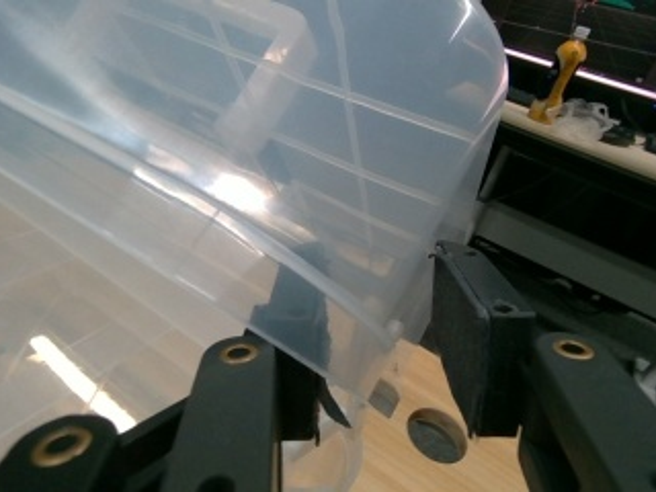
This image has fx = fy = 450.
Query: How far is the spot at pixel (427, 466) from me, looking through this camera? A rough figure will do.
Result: 32 cm
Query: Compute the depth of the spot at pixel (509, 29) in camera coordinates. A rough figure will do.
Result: 134 cm
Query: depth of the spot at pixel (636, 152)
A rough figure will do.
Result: 107 cm
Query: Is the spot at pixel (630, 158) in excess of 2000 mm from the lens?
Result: no
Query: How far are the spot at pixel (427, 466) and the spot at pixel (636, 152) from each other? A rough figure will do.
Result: 109 cm
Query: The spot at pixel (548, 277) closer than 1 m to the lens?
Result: no
